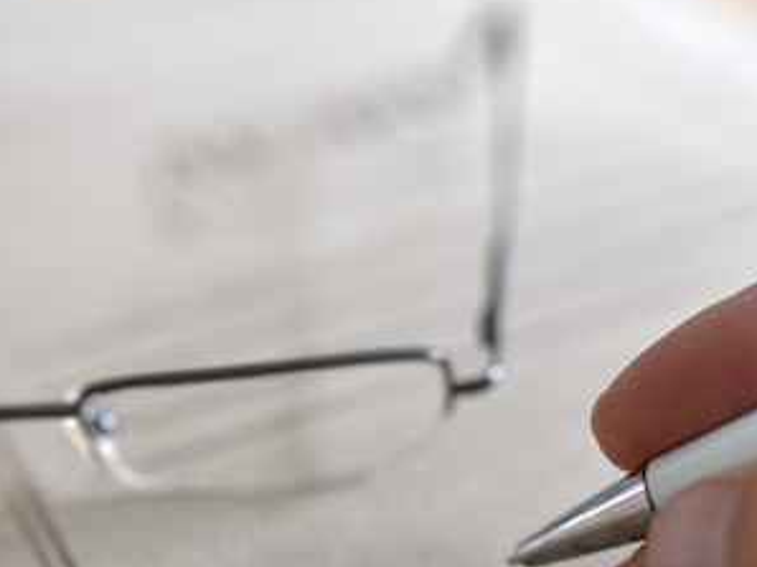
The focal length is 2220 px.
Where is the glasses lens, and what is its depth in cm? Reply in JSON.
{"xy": [267, 425], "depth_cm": 30.6}
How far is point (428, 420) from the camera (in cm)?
30.3
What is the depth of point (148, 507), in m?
0.29
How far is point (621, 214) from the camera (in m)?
0.36
